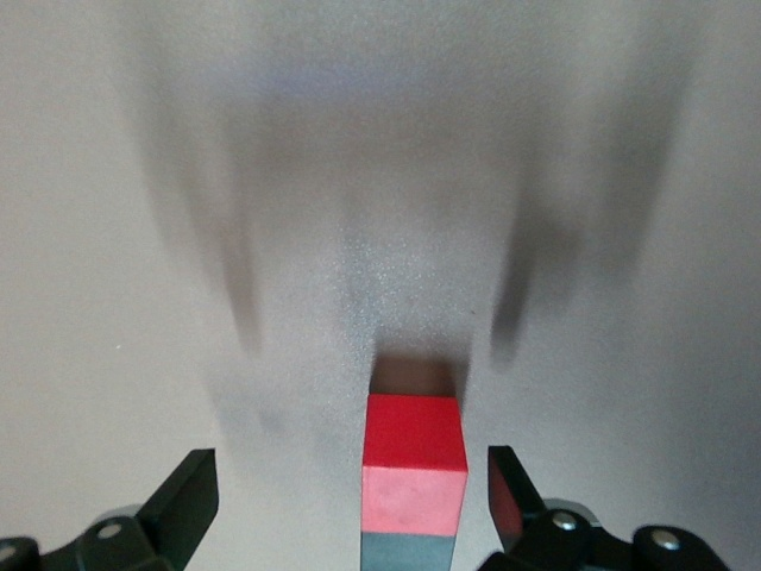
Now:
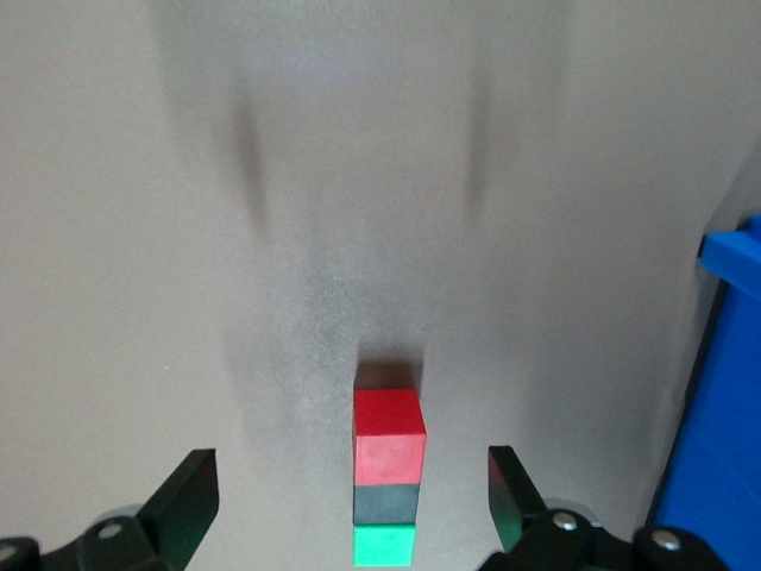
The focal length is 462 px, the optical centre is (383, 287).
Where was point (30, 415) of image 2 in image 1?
out of view
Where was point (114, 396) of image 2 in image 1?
[61, 379]
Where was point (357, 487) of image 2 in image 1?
[364, 532]
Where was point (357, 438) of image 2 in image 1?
[365, 468]
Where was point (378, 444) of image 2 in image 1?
[396, 479]
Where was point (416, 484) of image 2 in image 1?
[450, 536]
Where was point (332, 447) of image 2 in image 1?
[341, 465]
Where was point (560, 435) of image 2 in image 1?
[666, 477]
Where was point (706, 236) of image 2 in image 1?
out of view
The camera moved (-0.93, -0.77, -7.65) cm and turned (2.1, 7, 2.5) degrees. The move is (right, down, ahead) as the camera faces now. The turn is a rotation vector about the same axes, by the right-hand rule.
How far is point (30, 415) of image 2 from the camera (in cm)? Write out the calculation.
Same point in image 1: out of view, so can't triangulate
Depth by eye ≈ 25.1 cm
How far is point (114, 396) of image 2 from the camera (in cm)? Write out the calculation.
Same point in image 1: (61, 379)
Lens distortion: small
Corrected for the turn = (61, 379) rotated by (-2.1, -7, -2.5) degrees = (-29, 424)
Shift in x = -29 − 114 = -143 px
Pixels from centre = -29 − 383 = -412 px
Depth = (focal length × move right − pixels from centre × move ahead) ÷ shift = (462 × (-0.93) − (-412) × (-7.65)) ÷ (-143) = (-429.66 − 3151.8) ÷ (-143) = -3581.46 ÷ (-143) = 25.0 cm
